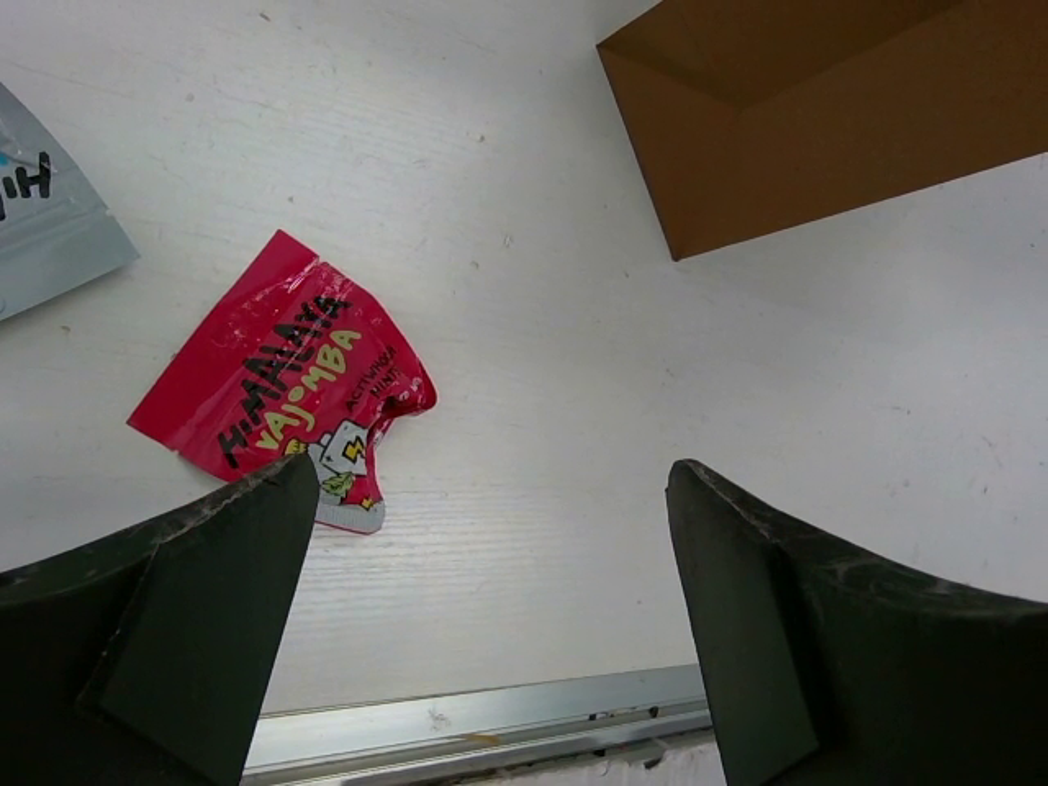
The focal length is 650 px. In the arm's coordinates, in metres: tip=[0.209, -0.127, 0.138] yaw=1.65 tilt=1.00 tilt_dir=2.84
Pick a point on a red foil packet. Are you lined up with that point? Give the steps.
Red foil packet: at (271, 393)
Where the gripper would land if lowered vertically: (365, 446)
Offset right in the picture ≈ -0.031 m
Offset up in the picture ≈ 0.019 m
Picture right, in the arm's axes = (cos(yaw), sin(yaw)) = (cos(1.65), sin(1.65)) = (-0.079, 0.997)
Picture up, in the arm's axes = (-sin(yaw), cos(yaw)) = (-0.997, -0.079)
Move = offset right · picture right + offset up · picture up = -0.031 · (-0.079, 0.997) + 0.019 · (-0.997, -0.079) = (-0.016, -0.032) m
New position = tip + move = (0.209, -0.127) + (-0.016, -0.032) = (0.193, -0.159) m
Distance to move = √((-0.016)² + (-0.032)²) = 0.036 m
Lined up (within 0.02 m)? 0.036 ≥ 0.02, so no
